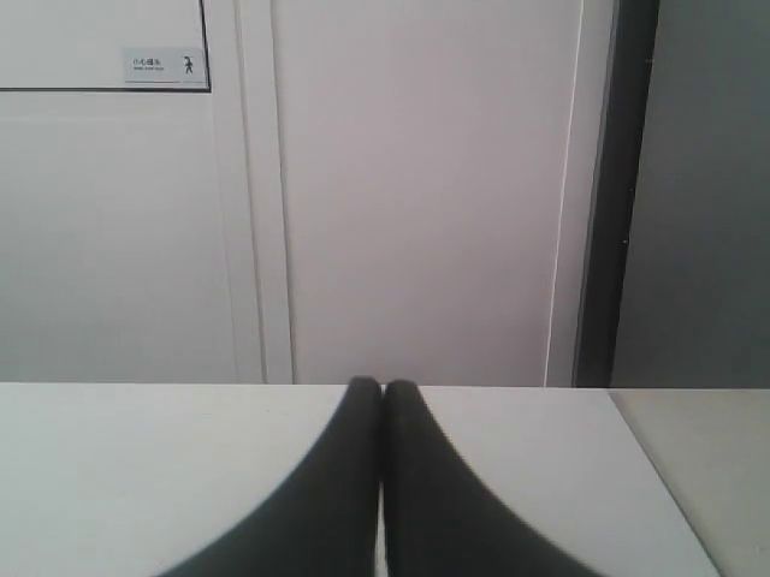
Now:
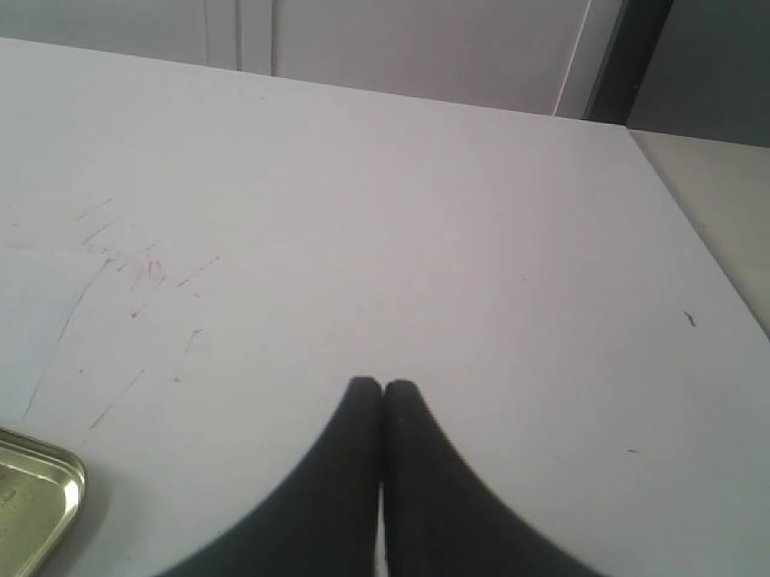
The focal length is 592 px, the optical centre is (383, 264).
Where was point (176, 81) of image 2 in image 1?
[225, 415]
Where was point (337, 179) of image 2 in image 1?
hidden
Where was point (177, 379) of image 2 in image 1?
out of view
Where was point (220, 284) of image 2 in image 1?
out of view
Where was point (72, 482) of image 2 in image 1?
out of view
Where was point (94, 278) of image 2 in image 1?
out of view
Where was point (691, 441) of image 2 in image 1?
out of view
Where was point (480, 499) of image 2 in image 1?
on the gripper
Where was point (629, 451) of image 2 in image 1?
out of view
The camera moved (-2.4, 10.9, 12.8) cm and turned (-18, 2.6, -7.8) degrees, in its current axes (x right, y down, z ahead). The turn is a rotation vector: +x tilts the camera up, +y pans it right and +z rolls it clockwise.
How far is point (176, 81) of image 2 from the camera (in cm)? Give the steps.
Same point in image 1: (225, 415)
Lens distortion: small
With the camera's turn undone = (225, 415) rotated by (18, -2.6, 7.8) degrees = (194, 203)
Parallax in y = 203 - 81 = 122 px
Pixels from centre = 203 - 264 = -61 px
Depth = (focal length · move down - pixels from centre · move ahead) / parallax = (592 · 10.9 - (-61) · 12.8) / 122 = (6452.8 - (-780.8)) / 122 = 7233.6 / 122 = 59.3 cm
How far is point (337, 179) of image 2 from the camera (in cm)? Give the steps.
Same point in image 1: hidden, so can't triangulate
Estimated depth ≈ 48.5 cm
